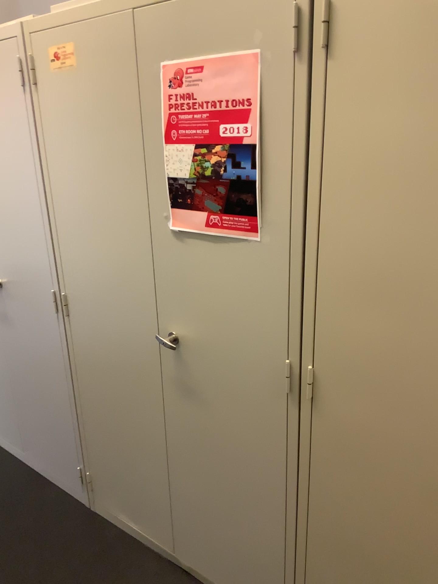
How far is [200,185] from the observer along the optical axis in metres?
1.24

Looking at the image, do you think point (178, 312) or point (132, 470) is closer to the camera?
point (178, 312)

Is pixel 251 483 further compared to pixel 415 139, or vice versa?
pixel 251 483

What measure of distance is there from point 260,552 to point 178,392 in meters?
0.55

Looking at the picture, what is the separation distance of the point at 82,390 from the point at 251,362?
894mm

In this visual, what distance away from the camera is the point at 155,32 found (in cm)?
122

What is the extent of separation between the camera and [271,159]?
111 cm

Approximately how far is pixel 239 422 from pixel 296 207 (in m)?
0.66

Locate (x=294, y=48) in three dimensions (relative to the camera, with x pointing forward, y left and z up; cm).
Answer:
(100, -16, 49)

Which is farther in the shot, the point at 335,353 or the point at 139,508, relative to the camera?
the point at 139,508

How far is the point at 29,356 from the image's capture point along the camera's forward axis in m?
2.11

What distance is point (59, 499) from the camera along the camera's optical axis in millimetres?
2150

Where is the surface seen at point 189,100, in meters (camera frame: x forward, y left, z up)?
(1.20, 0.07, 0.46)

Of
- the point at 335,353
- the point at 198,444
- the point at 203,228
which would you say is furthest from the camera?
the point at 198,444

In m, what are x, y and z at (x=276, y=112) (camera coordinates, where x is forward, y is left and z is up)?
(1.06, -0.13, 0.38)

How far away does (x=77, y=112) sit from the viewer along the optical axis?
1.49 metres

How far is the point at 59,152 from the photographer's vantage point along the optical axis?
5.27ft

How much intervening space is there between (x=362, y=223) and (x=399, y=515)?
700 millimetres

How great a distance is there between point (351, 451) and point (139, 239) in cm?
84

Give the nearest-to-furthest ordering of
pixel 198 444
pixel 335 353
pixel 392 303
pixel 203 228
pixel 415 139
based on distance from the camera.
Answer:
pixel 415 139
pixel 392 303
pixel 335 353
pixel 203 228
pixel 198 444

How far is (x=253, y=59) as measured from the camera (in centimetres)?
106

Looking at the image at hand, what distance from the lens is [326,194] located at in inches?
41.3

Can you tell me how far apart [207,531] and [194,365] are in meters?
0.63
